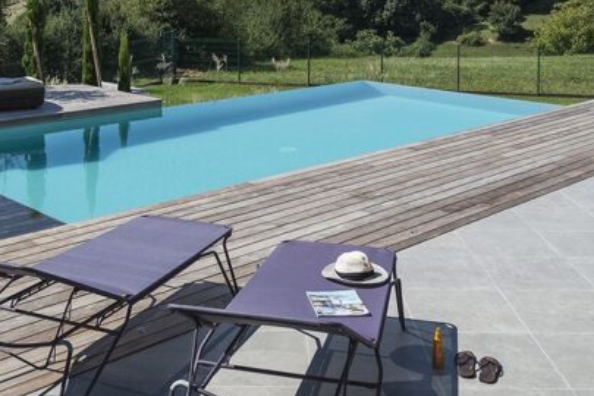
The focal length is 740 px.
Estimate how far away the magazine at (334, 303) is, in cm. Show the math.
Edge pixels: (305, 293), (370, 313)
Actual size ≈ 26.3 cm
Apparent size = sqrt((370 - 305)^2 + (313 - 293)^2) = 68 px
Depth = focal length * actual size / apparent size = 740 * 26.3 / 68 = 286.2 cm
